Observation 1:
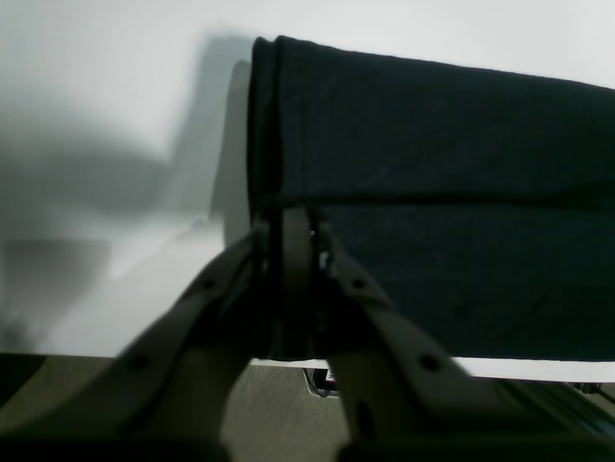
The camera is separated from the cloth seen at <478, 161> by 19 cm.
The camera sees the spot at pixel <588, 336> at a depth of 21 cm.
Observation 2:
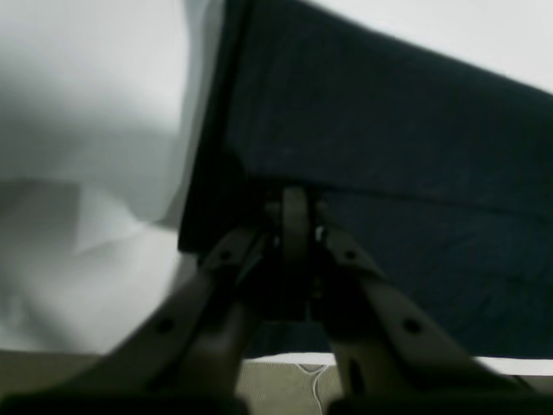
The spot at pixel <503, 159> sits 15 cm from the camera.
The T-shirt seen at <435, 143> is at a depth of 15 cm.
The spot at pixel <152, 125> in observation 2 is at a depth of 14 cm.
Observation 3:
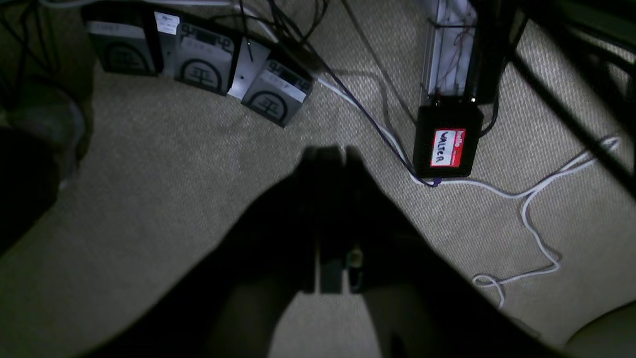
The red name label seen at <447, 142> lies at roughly 59 cm from the camera.
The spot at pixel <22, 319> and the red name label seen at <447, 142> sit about 152 cm from each other.
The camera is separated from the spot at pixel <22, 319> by 122 cm.
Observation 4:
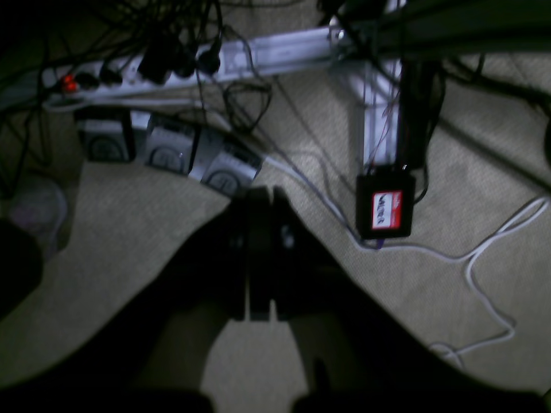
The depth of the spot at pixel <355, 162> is 67 cm.
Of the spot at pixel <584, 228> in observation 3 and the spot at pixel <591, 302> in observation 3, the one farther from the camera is the spot at pixel <591, 302> in observation 3.
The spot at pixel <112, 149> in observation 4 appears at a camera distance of 62 cm.
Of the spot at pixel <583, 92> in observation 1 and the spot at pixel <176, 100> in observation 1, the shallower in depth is the spot at pixel <176, 100> in observation 1.
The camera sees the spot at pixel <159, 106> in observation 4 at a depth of 61 cm.
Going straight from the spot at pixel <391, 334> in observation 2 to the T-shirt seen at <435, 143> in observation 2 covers 12 cm.
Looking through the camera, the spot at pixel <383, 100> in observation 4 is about 57 cm away.
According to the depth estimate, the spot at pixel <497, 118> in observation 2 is 15 cm from the camera.
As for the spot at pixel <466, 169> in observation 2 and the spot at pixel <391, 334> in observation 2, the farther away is the spot at pixel <466, 169> in observation 2.
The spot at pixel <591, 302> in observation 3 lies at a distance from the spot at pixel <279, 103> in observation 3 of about 103 cm.
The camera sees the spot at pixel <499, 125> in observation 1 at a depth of 20 cm.
